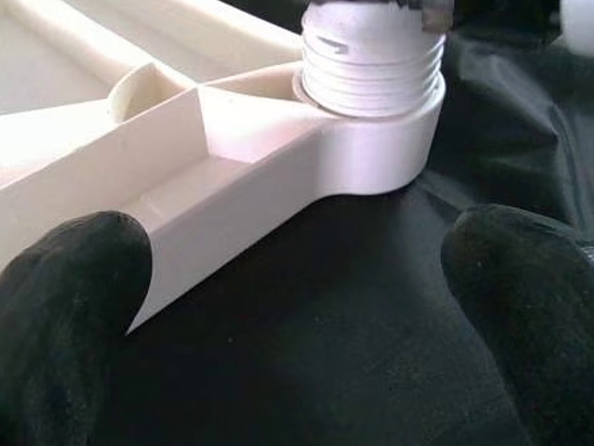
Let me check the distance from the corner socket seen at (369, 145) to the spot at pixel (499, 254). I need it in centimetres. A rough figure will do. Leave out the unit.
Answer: 12
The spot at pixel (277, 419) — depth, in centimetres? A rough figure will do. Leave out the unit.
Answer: 17
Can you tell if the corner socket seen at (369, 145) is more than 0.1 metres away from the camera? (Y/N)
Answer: Y.
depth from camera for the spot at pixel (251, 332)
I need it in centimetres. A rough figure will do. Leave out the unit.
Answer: 19
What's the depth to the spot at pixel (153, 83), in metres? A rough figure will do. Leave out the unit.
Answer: 0.20
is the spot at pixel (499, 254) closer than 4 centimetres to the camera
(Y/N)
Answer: N.
